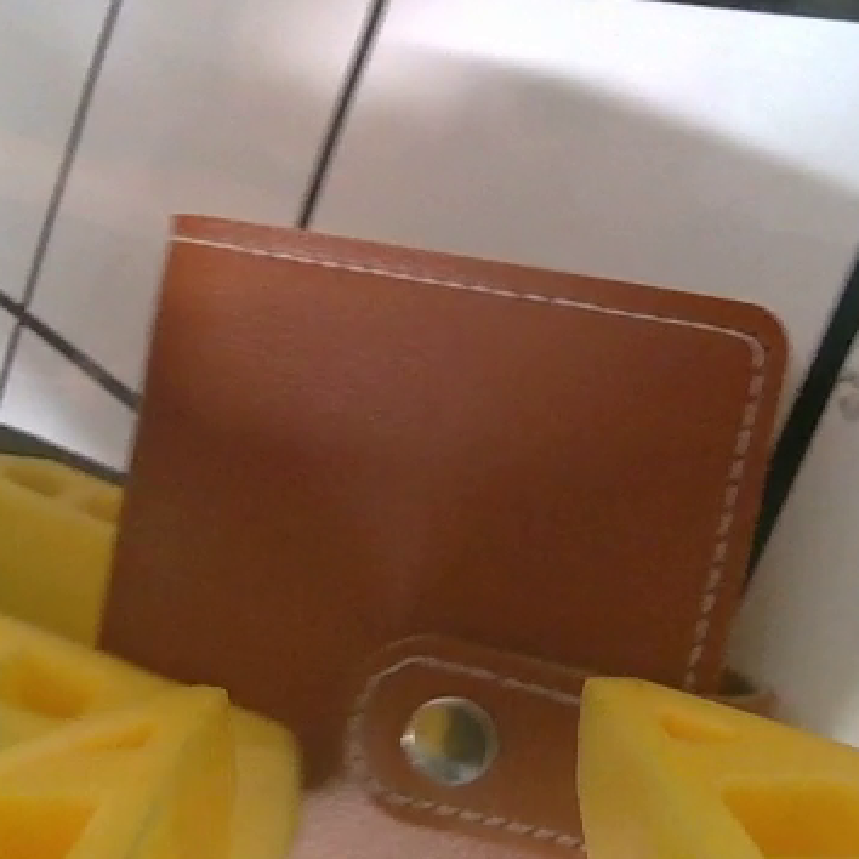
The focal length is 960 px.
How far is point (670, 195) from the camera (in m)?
0.128
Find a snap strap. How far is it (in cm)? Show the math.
Pixel: (447, 738)
Endpoints: (456, 827), (490, 650)
Size in pixels = sqrt((490 - 456)**2 + (827 - 650)**2) = 180 px
True size ~ 2.0 cm
Depth = focal length * true size / size in pixels = 960 * 2.0 / 180 = 10.7 cm
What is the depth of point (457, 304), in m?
0.104
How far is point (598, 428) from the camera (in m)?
0.102
